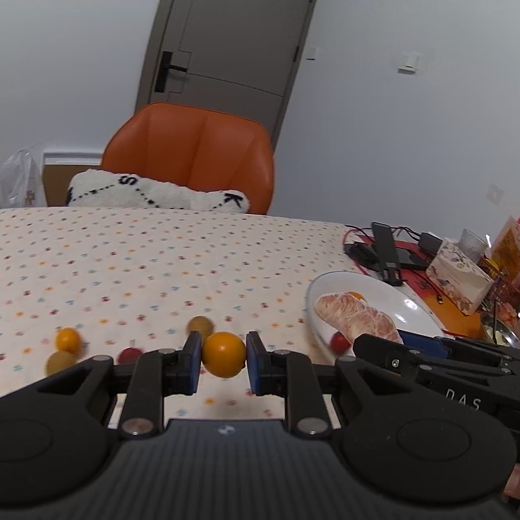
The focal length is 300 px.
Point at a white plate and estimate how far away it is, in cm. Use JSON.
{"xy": [408, 315], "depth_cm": 34.6}
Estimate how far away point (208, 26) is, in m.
1.205
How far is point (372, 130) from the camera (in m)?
1.069
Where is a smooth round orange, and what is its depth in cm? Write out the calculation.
Location: (223, 350)
Opposite edges: (218, 376), (228, 332)
Size in pixels = √((228 − 218)² + (376 − 332)²) = 45 px
True size ≈ 2.2 cm
Distance from the camera = focal length × true size ÷ size in pixels = 300 × 2.2 ÷ 45 = 14.7 cm
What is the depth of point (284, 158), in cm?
169.3
